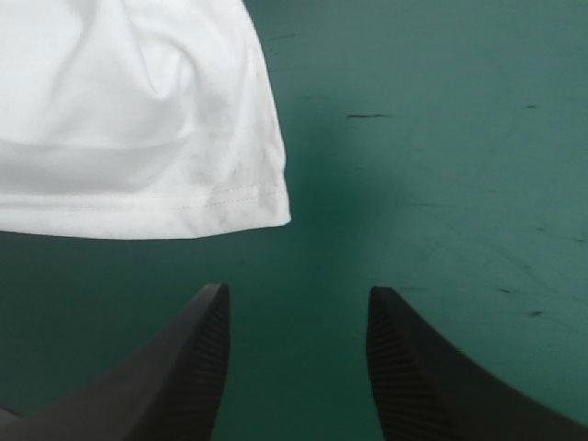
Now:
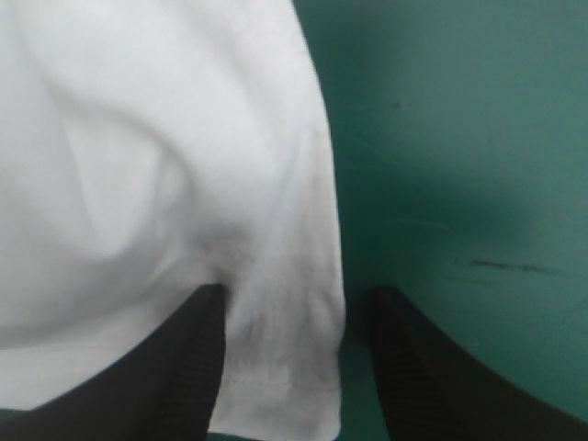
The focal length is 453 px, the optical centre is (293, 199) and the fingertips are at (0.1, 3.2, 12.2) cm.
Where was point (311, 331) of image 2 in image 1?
[267, 162]
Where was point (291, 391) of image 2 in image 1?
[259, 199]
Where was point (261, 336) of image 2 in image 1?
[240, 174]
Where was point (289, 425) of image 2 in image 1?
[260, 217]
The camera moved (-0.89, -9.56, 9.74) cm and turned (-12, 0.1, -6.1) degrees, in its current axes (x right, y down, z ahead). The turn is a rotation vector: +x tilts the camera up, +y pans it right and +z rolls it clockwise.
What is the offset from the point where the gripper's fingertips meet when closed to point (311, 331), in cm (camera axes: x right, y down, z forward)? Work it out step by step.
Match in image 1: (267, 162)
Lens distortion: small
Without the rotation = (267, 162) rotated by (12, -0.1, 6.1) degrees = (275, 61)
Disparity in y = 61 − 331 = -270 px
Pixels from centre = 61 − 199 = -138 px
Depth = (focal length × move down − pixels from centre × move ahead) / disparity = (453 × (-9.56) − (-138) × 9.74) / (-270) = (-4330.68 − (-1344.12)) / (-270) = -2986.56 / (-270) = 11.1 cm
Right of the camera = (x − centre x) × depth / focal length = (311 − 293) × 11.1 / 453 = 0.4 cm
Down from the camera = (y − centre y) × depth / focal length = (331 − 199) × 11.1 / 453 = 3.2 cm
Offset = (right, down, depth) − fingertips = (0.4, 3.2, 11.1) − (0.1, 3.2, 12.2) = (0.3, 0.0, -1.1) cm
If I closed now, would that point be between the fingertips? yes
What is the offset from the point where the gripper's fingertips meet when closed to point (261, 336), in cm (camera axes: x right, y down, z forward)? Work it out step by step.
Match in image 1: (240, 174)
Lens distortion: small
Without the rotation = (240, 174) rotated by (12, -0.1, 6.1) degrees = (246, 71)
Disparity in y = 71 − 336 = -265 px
Pixels from centre = 71 − 199 = -128 px
Depth = (focal length × move down − pixels from centre × move ahead) / disparity = (453 × (-9.56) − (-128) × 9.74) / (-265) = (-4330.68 − (-1246.72)) / (-265) = -3083.96 / (-265) = 11.6 cm
Right of the camera = (x − centre x) × depth / focal length = (261 − 293) × 11.6 / 453 = -0.8 cm
Down from the camera = (y − centre y) × depth / focal length = (336 − 199) × 11.6 / 453 = 3.5 cm
Offset = (right, down, depth) − fingertips = (-0.8, 3.5, 11.6) − (0.1, 3.2, 12.2) = (-0.9, 0.3, -0.6) cm
If I closed now, would that point be between the fingertips? yes
